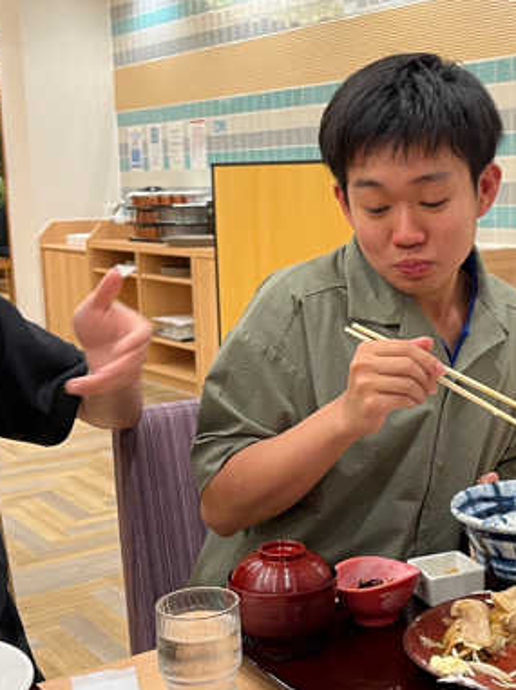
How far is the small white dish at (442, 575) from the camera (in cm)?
135.5
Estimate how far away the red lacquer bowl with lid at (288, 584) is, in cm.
119.1
